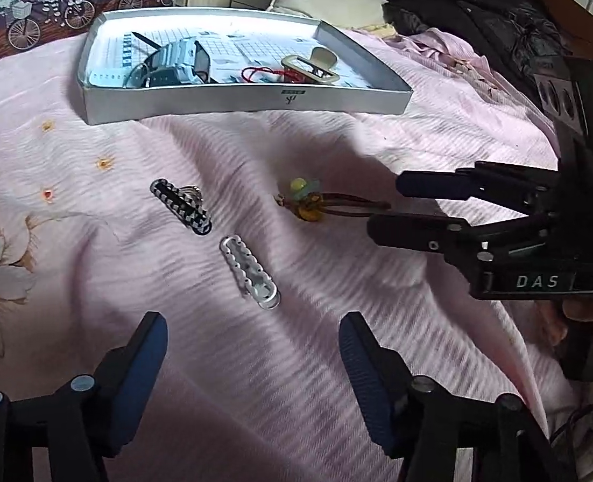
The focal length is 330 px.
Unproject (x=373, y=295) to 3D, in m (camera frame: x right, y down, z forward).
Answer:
(0.044, 0.030, 0.180)

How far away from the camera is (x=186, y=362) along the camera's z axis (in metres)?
0.131

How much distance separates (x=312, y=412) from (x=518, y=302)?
0.177 metres

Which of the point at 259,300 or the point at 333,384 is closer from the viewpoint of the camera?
the point at 333,384

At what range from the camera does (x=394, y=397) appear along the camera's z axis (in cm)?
7.4

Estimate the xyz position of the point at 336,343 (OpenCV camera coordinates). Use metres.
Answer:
(0.020, 0.049, 0.154)

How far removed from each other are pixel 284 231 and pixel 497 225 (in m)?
0.119

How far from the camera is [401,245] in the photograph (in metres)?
0.167

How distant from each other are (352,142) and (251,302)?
17.1 centimetres

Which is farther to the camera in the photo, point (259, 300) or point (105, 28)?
point (105, 28)

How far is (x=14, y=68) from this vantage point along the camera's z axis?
23.5 cm

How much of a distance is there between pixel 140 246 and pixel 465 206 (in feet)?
0.865

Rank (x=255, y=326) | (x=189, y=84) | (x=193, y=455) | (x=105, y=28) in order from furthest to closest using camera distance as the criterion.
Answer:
(x=105, y=28)
(x=189, y=84)
(x=255, y=326)
(x=193, y=455)

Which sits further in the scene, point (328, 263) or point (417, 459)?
point (328, 263)

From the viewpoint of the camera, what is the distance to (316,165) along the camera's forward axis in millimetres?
253

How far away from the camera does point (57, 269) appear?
13.9 cm

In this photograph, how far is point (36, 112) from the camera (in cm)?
19.9

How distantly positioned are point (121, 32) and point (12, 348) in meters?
0.420

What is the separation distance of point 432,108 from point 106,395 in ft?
1.503

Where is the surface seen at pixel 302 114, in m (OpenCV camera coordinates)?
(0.007, -0.115, 0.287)

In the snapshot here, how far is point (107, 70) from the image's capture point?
0.236 metres

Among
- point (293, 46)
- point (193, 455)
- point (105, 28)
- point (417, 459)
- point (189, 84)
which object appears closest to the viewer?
point (417, 459)

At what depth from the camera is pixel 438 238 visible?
5.99 inches
